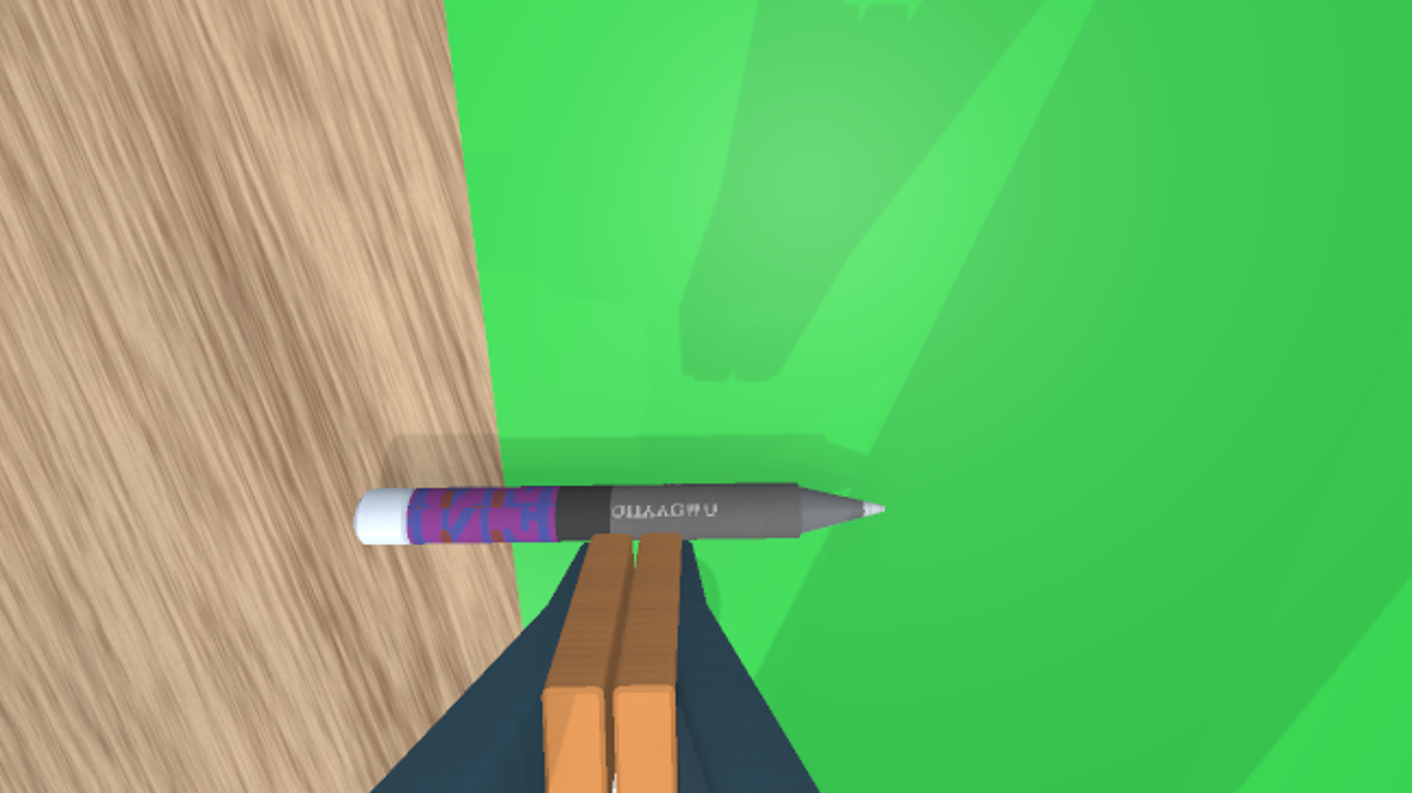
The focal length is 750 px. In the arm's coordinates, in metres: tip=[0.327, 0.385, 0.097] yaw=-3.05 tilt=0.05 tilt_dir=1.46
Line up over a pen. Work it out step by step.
Pen: pixel (598, 513)
Spot straight below the gripper: (646, 527)
Error right in the image ≈ -0.009 m
Error up in the image ≈ 0.003 m
Image right, in the arm's axes = (cos(yaw), sin(yaw)) = (cos(-3.05), sin(-3.05)) = (-0.996, -0.091)
Image up, in the arm's axes = (-sin(yaw), cos(yaw)) = (0.091, -0.996)
Move = error right × image right + error up × image up = -0.009 × (-0.996, -0.091) + 0.003 × (0.091, -0.996) = (0.009, -0.002) m
Goal = tip + move = (0.327, 0.385) + (0.009, -0.002) = (0.336, 0.383) m
Distance to move = √(0.009² + (-0.002)²) = 0.009 m
Already lined up (within 0.02 m)? 0.009 < 0.02, so yes
